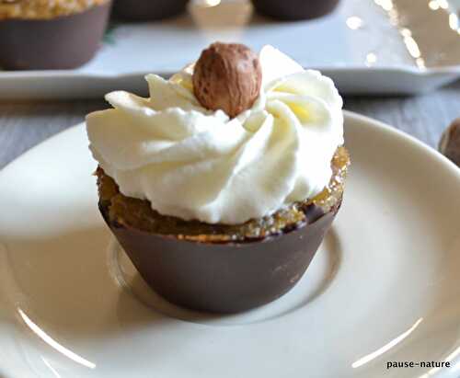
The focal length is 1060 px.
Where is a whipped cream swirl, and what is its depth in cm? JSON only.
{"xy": [223, 145], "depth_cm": 24.1}
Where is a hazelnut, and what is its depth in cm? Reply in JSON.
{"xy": [227, 78], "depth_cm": 24.4}
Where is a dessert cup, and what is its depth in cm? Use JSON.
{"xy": [223, 177], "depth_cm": 23.9}
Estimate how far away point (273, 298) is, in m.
0.266
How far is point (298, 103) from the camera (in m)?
0.256
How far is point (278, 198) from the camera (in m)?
0.240
